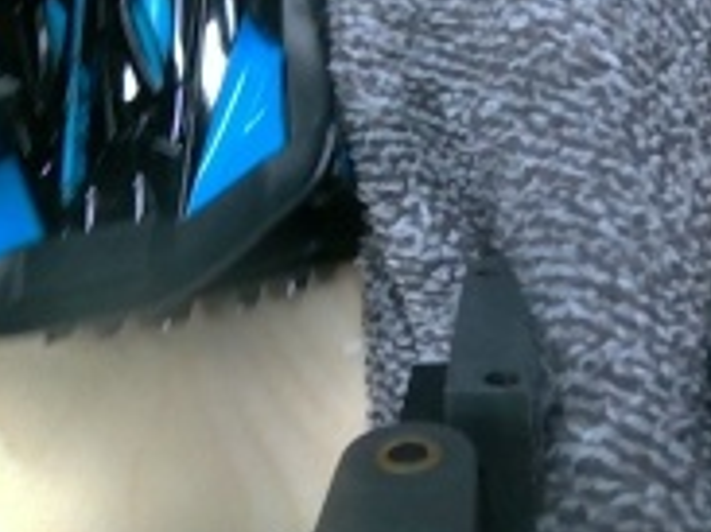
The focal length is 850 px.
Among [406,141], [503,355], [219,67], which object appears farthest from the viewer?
[219,67]

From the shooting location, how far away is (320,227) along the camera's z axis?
10.7 cm

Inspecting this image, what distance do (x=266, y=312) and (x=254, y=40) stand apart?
0.134 ft

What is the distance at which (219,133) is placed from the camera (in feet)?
0.386

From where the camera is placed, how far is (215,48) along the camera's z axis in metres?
0.125

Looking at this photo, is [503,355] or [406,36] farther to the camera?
[406,36]

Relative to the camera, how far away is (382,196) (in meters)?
0.098

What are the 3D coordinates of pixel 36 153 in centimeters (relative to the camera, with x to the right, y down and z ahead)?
(-4.2, -1.5, 12.7)

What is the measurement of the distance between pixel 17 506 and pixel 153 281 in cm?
5.2

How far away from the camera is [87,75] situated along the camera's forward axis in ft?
0.416

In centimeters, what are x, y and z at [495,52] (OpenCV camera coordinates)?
(1.6, -2.4, 9.4)

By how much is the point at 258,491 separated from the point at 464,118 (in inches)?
2.48

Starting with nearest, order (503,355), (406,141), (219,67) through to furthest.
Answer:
(503,355), (406,141), (219,67)

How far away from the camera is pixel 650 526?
0.220 feet

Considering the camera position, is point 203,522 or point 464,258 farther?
point 203,522

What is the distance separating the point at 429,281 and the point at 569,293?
1.9 centimetres

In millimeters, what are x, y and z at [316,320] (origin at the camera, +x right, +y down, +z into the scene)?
(-5, 8, 133)

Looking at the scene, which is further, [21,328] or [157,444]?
[157,444]

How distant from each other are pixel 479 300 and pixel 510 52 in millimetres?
29

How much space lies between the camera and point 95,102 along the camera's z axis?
4.91 inches

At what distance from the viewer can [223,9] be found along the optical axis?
0.416 ft

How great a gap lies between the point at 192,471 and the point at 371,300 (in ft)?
0.120

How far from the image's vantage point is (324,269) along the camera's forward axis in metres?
0.136
